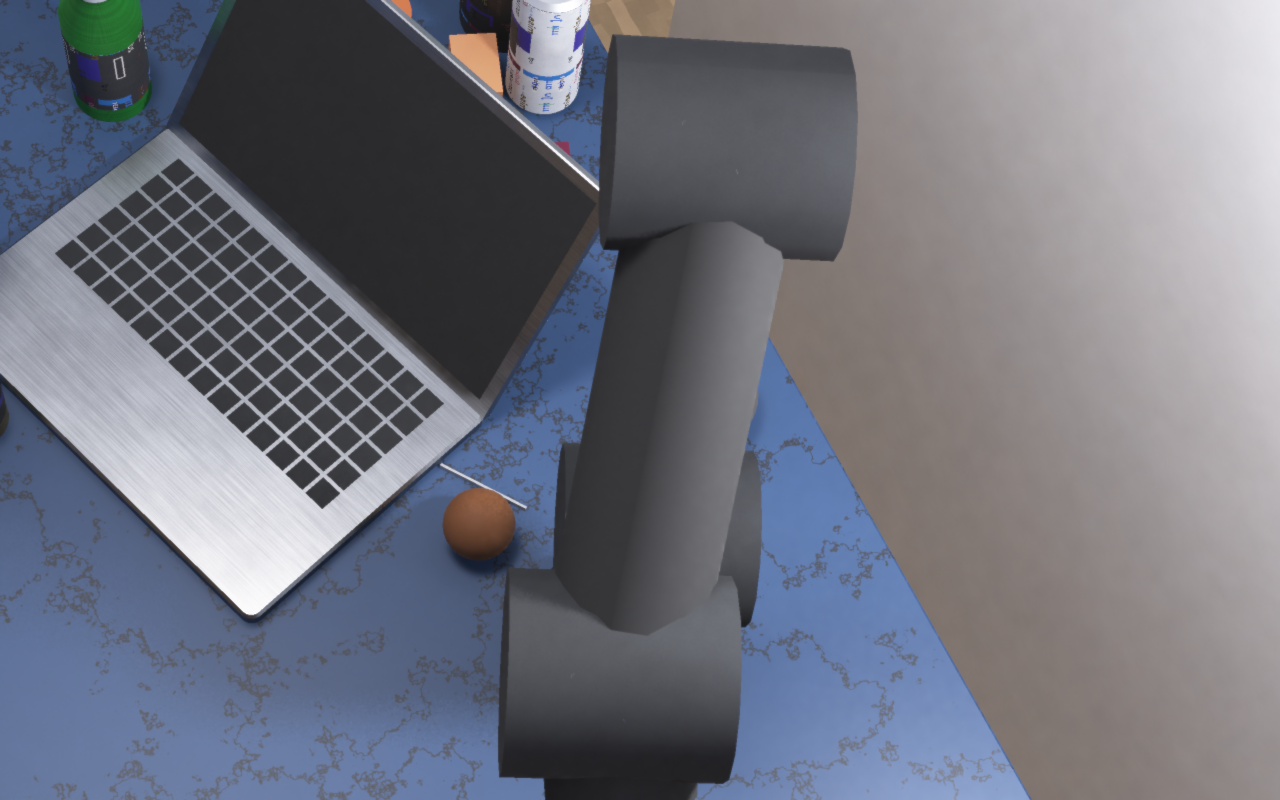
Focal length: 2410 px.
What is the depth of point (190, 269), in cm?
164.2
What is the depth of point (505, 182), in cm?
155.1
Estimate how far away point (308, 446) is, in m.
1.592
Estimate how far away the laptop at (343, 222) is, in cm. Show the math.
Real span ≈ 35.9 cm
Edges: (109, 488), (475, 74)
Span in the image = √((475 - 109)² + (488 - 74)²) = 553 px
Depth = focal length · real span / span in the image = 2410 · 35.9 / 553 = 156.5 cm
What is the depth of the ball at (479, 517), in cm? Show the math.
Real span ≈ 4.6 cm
Edges: (479, 488), (479, 560)
Span in the image = 560 - 488 = 72 px
Depth = focal length · real span / span in the image = 2410 · 4.6 / 72 = 154.0 cm
